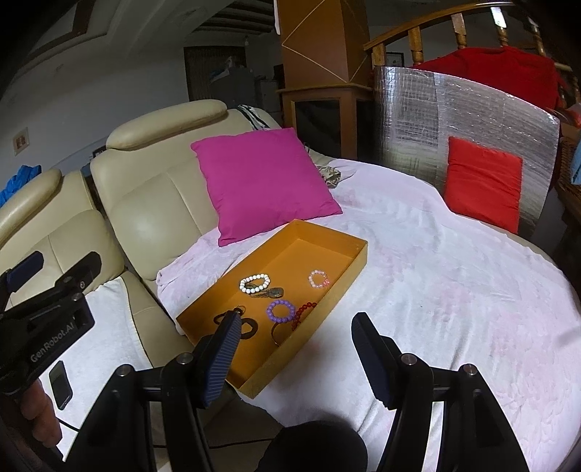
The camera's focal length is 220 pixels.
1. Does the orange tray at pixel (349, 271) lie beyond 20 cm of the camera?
Yes.
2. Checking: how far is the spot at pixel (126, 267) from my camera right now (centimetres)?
~66.6 cm.
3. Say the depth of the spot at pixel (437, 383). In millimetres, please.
~62 mm.
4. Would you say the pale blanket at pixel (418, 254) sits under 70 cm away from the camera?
Yes.
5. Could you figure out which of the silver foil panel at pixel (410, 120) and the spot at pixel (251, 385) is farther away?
The silver foil panel at pixel (410, 120).
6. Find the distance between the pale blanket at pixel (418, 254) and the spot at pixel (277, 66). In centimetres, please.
~535.8 cm.
